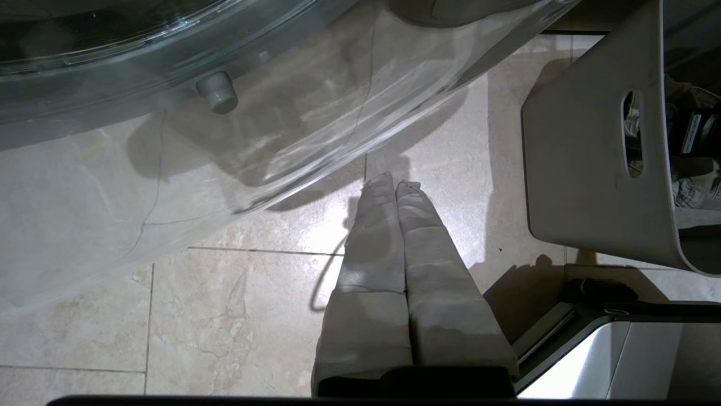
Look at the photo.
The range from the camera to pixel (115, 325) is 601 mm.
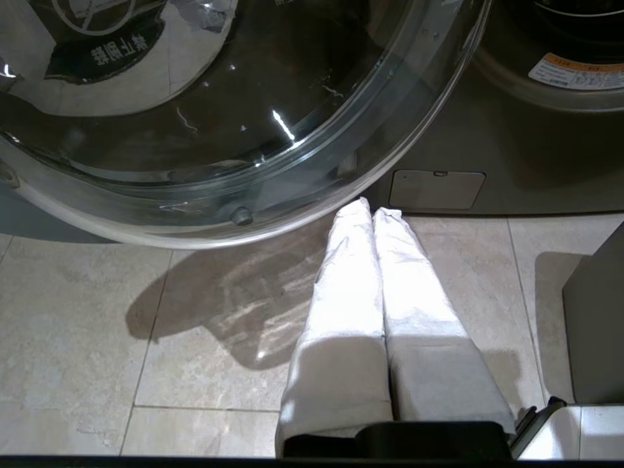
The range from the camera to pixel (524, 398) is 674 mm.
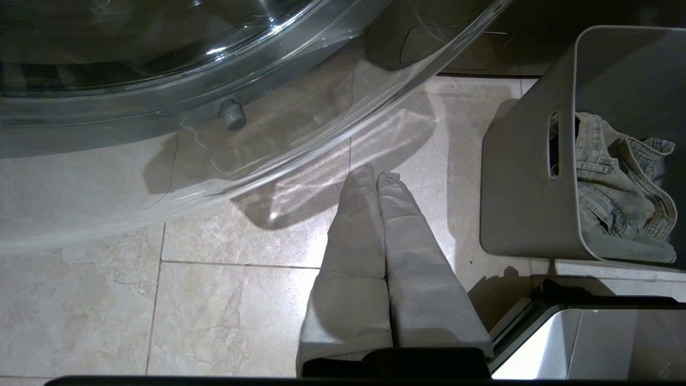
The range from the camera to pixel (484, 178) is 638 mm.
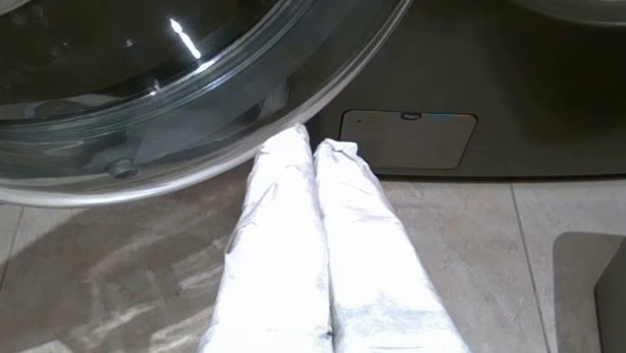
The range from the camera to pixel (92, 283) is 793 mm.
